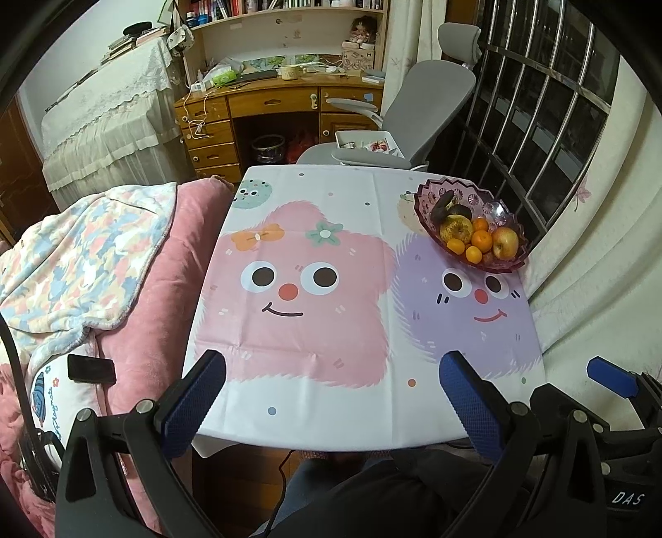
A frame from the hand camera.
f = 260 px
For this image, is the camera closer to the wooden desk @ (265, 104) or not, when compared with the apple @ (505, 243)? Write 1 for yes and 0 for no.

0

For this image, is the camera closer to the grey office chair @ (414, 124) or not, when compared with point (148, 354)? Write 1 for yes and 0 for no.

0

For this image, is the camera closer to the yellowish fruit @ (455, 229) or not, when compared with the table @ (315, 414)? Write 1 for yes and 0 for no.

0

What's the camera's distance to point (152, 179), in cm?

It's roughly 125.4 centimetres from the lens.

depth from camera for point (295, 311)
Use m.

About 0.415 metres from the camera.

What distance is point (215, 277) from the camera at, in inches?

The camera is 17.7 inches from point (215, 277).

